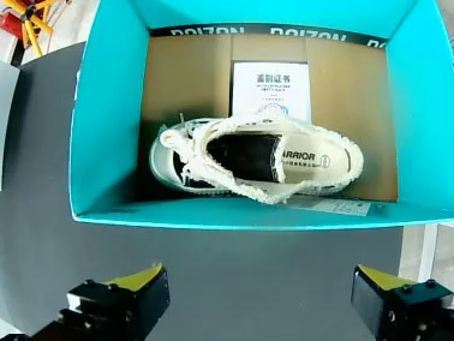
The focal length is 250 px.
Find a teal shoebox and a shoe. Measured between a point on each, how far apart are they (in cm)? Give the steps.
Teal shoebox: pixel (144, 4), depth ≈ 25.6 cm
Shoe: pixel (267, 155), depth ≈ 27.4 cm
Gap across the image ≈ 27.4 cm
Depth gap = 27.4 − 25.6 = 1.8 cm
Total distance = √(gap across the image² + depth gap²) = √(27.4² + 1.8²) = 27.5 cm
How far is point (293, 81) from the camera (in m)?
0.346
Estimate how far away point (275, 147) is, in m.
0.274
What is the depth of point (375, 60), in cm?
34.3
